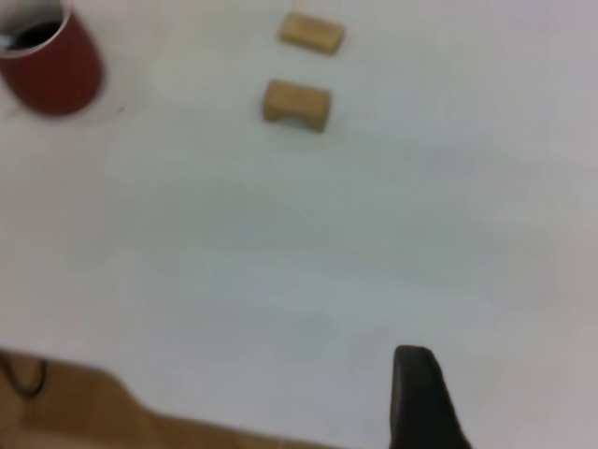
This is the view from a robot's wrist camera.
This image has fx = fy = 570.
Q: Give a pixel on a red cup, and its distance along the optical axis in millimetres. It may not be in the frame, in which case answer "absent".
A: (56, 70), 512 mm
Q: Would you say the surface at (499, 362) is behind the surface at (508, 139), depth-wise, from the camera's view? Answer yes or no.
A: No
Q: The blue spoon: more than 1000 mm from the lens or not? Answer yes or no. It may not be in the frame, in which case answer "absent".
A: absent
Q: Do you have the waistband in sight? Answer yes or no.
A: No
